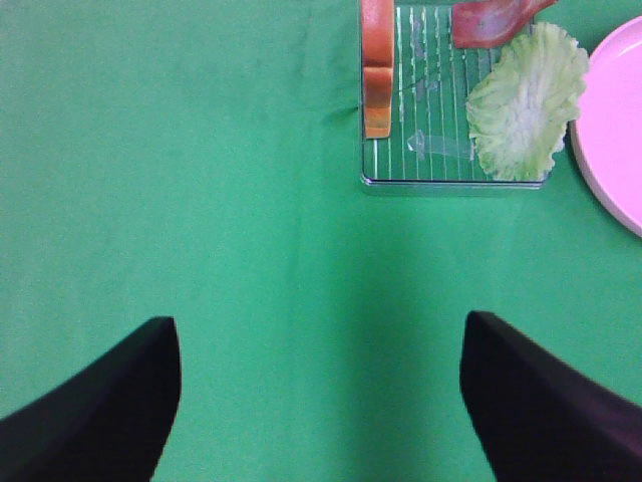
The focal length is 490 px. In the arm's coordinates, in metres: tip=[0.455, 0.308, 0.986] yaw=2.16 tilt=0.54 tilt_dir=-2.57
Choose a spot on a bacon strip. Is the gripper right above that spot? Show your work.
Bacon strip: pixel (492, 22)
Going straight down, the gripper lands at: (307, 321)
Offset right in the image ≈ 0.154 m
Offset up in the image ≈ 0.252 m
Image right, in the arm's axes = (cos(yaw), sin(yaw)) = (cos(2.16), sin(2.16)) = (-0.556, 0.831)
Image up, in the arm's axes = (-sin(yaw), cos(yaw)) = (-0.831, -0.556)
Move = offset right × image right + offset up × image up = 0.154 × (-0.556, 0.831) + 0.252 × (-0.831, -0.556) = (-0.295, -0.012) m
Goal = tip + move = (0.455, 0.308) + (-0.295, -0.012) = (0.160, 0.296) m
Length of the move = √((-0.295)² + (-0.012)²) = 0.295 m
Lined up (within 0.02 m)? 0.295 ≥ 0.02, so no
